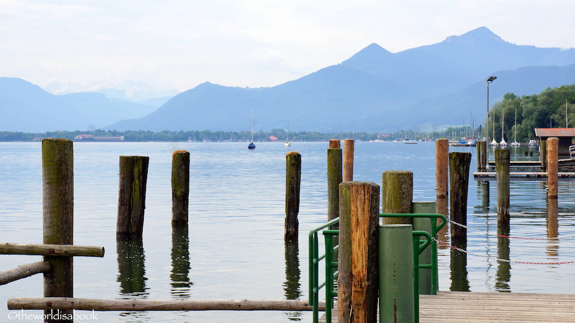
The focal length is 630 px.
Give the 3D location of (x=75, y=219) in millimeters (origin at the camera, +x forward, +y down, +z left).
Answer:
(26891, 2465, 9033)

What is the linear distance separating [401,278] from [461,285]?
8853 millimetres

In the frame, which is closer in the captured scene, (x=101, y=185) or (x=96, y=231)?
(x=96, y=231)

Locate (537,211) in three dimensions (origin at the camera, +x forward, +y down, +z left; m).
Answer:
(27.83, 2.20, -11.03)

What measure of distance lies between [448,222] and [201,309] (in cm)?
1732

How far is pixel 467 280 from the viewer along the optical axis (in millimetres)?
14891

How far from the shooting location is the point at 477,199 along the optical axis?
35219 mm

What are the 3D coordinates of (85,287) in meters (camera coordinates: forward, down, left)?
(14.59, 2.92, 4.67)

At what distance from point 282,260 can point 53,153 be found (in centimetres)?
939

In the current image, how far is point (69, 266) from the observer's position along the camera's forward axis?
29.1 ft

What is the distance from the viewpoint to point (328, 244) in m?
6.91

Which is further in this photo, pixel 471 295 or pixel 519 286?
pixel 519 286

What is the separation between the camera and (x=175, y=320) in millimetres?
11930

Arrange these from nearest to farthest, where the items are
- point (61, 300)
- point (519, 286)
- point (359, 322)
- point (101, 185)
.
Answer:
1. point (359, 322)
2. point (61, 300)
3. point (519, 286)
4. point (101, 185)

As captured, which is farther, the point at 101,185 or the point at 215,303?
the point at 101,185

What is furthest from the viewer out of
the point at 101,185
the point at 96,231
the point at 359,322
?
the point at 101,185

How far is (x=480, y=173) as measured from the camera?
33562mm

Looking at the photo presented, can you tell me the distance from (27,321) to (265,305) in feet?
19.4

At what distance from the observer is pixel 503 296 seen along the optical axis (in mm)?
9242

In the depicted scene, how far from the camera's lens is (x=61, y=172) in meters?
9.02

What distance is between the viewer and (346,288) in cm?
638

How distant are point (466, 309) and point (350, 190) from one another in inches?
129

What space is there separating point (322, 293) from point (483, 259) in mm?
5819
